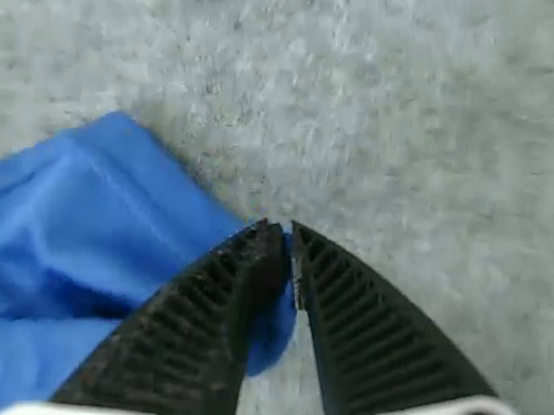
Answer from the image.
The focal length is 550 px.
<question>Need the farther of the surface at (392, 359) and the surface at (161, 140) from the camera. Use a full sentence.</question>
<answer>Between the surface at (392, 359) and the surface at (161, 140), the one lying at greater depth is the surface at (161, 140).</answer>
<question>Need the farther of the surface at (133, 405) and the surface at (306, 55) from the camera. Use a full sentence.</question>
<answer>Between the surface at (133, 405) and the surface at (306, 55), the one lying at greater depth is the surface at (306, 55).</answer>
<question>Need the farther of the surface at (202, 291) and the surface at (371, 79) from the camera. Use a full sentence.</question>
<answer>Between the surface at (202, 291) and the surface at (371, 79), the one lying at greater depth is the surface at (371, 79).</answer>
